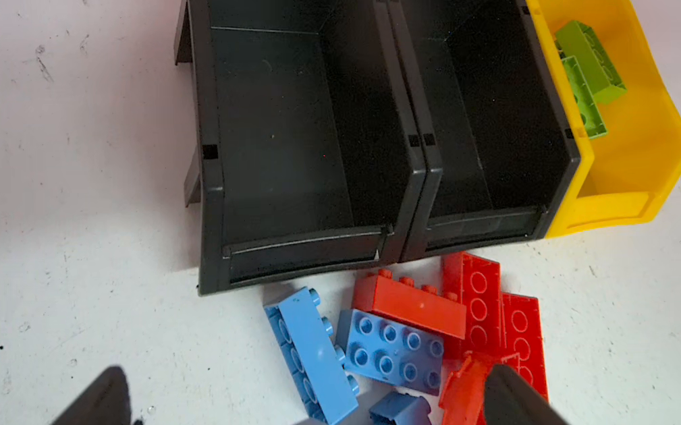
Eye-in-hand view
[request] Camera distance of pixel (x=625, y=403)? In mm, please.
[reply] 375
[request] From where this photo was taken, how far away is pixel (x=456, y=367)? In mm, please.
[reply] 301
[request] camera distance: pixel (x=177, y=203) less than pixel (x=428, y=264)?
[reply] yes
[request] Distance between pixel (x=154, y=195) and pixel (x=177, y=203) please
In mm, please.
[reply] 14
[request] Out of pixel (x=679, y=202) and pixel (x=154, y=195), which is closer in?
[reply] pixel (x=154, y=195)
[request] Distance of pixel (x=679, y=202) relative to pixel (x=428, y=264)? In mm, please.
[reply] 293
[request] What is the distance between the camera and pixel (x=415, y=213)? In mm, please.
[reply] 270
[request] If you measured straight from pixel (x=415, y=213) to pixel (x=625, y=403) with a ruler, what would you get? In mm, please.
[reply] 233
